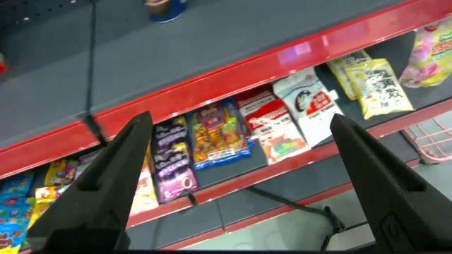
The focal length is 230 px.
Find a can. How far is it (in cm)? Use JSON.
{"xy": [170, 11], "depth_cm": 35.7}
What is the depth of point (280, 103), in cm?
67.4
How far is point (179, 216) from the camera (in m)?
1.01
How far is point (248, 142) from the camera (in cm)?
67.6
